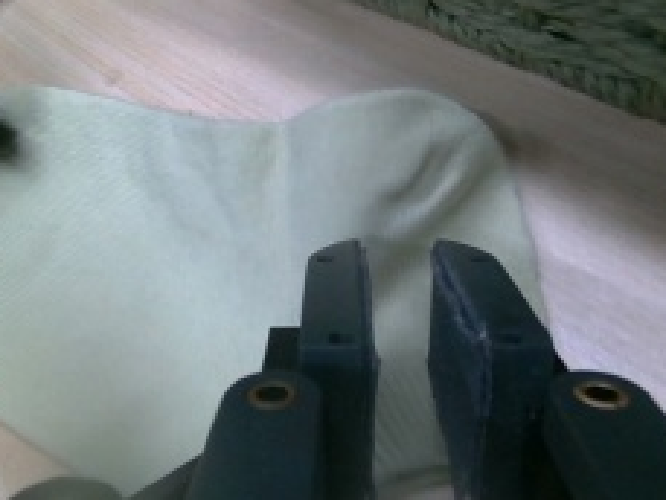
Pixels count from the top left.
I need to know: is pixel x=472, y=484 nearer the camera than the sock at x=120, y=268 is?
Yep.
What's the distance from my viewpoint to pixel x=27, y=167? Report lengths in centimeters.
16.8 centimeters.
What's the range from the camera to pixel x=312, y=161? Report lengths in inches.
5.5 inches.
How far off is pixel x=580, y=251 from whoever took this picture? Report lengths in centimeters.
11.3 centimeters.
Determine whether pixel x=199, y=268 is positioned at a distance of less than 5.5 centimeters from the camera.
Nope.
